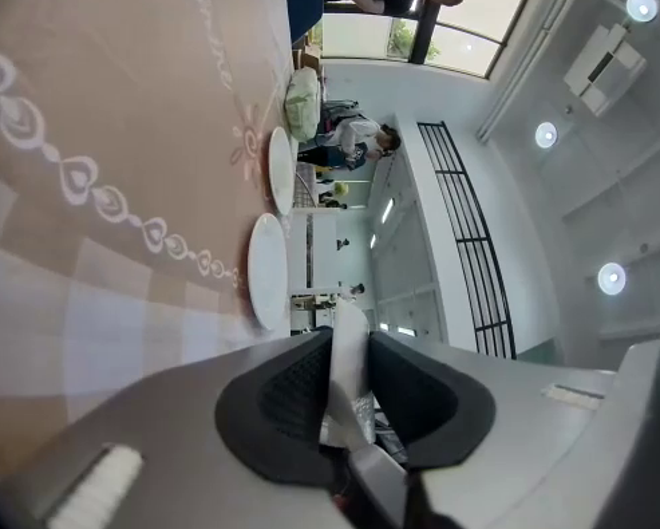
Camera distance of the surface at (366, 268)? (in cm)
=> The depth of the surface at (366, 268) is 583.5 cm.
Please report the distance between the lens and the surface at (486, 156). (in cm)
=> Seen from the camera, the surface at (486, 156) lies at a depth of 333.2 cm.
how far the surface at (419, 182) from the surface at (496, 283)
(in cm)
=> The straight-line distance between the surface at (419, 182) and the surface at (496, 283) is 224.6 cm.
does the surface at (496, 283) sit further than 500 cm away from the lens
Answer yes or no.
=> no
